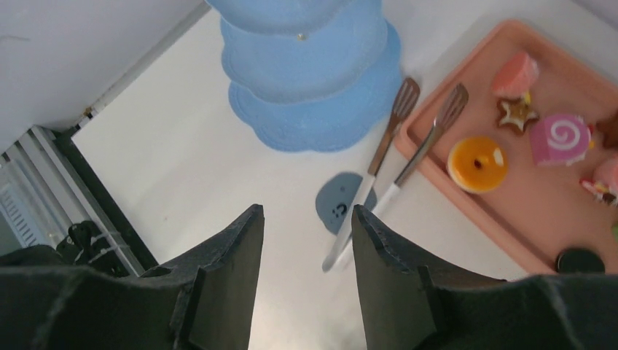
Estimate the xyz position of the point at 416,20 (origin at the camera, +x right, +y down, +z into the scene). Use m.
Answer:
(0.158, -0.233, 0.470)

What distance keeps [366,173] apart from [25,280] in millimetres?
422

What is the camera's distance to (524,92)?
38.4 centimetres

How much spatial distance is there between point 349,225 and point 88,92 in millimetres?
527

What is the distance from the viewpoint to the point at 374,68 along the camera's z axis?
0.461m

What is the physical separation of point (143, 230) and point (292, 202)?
0.775 ft

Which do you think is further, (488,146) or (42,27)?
(42,27)

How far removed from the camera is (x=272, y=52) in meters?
0.377

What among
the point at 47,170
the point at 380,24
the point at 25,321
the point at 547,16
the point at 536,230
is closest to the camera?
the point at 25,321

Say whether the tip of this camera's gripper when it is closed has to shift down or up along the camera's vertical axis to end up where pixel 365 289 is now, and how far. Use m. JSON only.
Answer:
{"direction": "down", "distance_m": 0.024}

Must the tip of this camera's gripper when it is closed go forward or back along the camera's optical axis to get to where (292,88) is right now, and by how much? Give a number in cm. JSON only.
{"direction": "forward", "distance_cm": 21.0}

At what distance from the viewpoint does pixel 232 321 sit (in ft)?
0.287

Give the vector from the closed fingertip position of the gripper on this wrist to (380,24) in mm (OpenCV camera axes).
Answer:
(80, -187, 204)

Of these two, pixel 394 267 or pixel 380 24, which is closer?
pixel 394 267

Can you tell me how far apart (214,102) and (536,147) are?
454 millimetres

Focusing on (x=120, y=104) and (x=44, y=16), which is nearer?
(x=44, y=16)

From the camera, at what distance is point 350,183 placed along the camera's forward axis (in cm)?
44.2

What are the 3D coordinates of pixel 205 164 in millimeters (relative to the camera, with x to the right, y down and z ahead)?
(-163, -16, 483)

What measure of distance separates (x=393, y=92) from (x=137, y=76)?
1.401ft

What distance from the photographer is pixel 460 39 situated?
0.455 metres

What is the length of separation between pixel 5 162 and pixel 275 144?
48.5 cm

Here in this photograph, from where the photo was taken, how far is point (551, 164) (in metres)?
0.373

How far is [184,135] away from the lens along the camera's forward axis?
498mm

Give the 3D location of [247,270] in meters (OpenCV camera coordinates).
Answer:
(-0.022, 0.033, 0.108)

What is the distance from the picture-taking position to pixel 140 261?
0.475 m

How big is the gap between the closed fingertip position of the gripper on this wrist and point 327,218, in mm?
293

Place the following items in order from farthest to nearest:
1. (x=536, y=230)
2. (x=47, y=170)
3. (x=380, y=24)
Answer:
(x=47, y=170), (x=536, y=230), (x=380, y=24)
